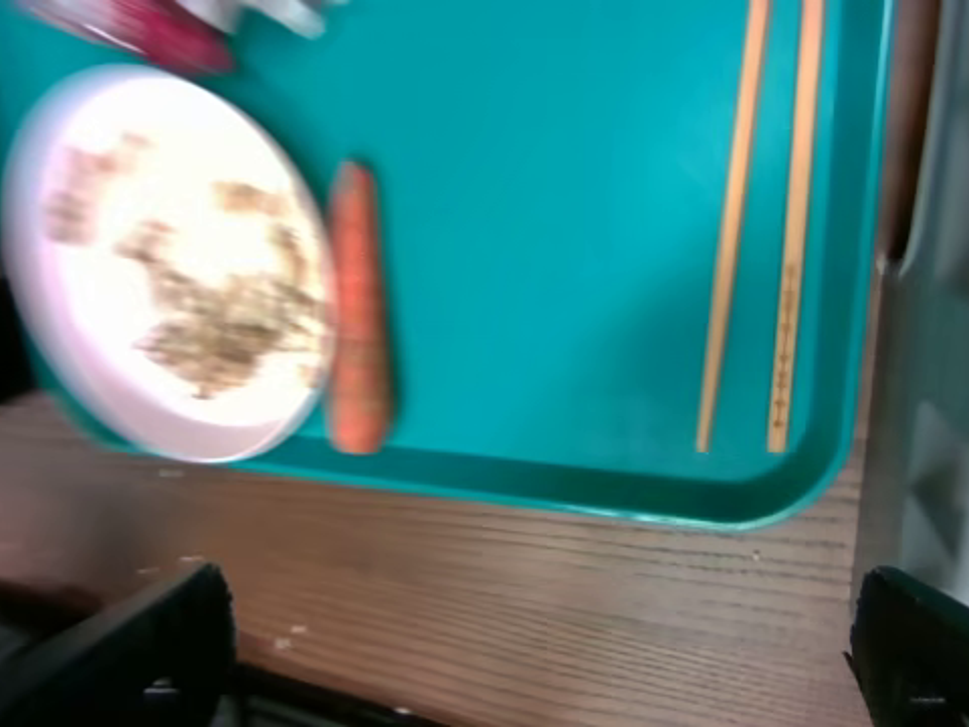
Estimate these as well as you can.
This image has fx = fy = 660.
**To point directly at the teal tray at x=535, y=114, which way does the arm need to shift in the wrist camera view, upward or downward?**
up

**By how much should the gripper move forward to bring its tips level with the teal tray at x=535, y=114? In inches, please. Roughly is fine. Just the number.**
8

